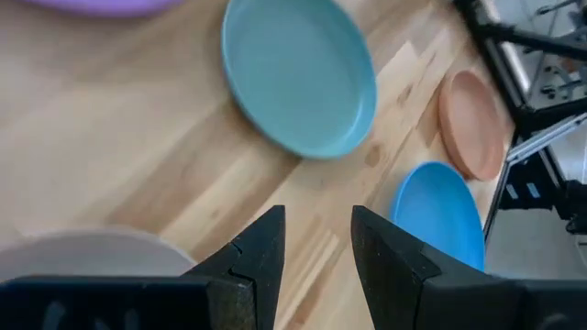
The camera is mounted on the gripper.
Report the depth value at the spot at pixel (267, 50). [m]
~0.284 metres.
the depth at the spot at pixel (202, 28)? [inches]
~9.9 inches.
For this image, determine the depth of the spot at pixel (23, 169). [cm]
~17.3 centimetres.
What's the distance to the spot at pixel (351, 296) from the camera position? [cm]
~30.2 centimetres.
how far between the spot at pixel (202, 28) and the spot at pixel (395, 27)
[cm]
~29.4 centimetres.
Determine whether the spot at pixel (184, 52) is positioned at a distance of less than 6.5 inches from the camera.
No.
